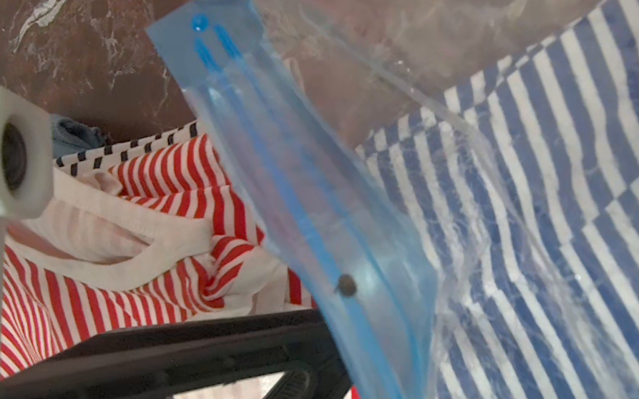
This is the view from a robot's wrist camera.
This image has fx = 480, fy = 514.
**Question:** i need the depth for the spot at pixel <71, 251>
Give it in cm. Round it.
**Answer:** About 26 cm.

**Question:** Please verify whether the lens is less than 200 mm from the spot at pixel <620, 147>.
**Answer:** yep

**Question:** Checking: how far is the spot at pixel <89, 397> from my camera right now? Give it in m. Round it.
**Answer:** Around 0.12 m.

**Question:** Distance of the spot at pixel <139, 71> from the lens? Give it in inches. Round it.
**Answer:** The spot at pixel <139, 71> sits about 13 in away.

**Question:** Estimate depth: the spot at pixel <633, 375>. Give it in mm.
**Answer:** Around 136 mm.

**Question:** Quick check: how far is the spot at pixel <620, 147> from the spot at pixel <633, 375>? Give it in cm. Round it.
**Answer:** Roughly 7 cm in a straight line.

